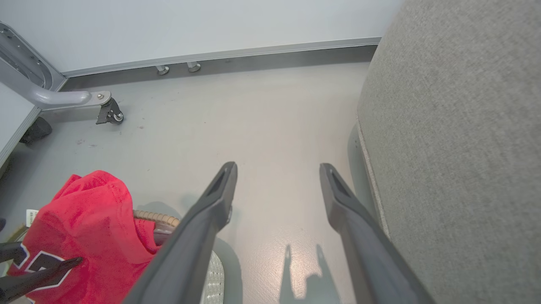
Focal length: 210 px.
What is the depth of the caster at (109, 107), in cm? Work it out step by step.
Real span ≈ 6.0 cm
Edge pixels: (109, 99), (109, 122)
Apparent span = 122 − 99 = 23 px
Depth = focal length × real span ÷ apparent span = 210 × 6.0 ÷ 23 = 54.8 cm
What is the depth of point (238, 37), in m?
0.50
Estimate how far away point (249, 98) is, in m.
0.54
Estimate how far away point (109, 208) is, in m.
0.24
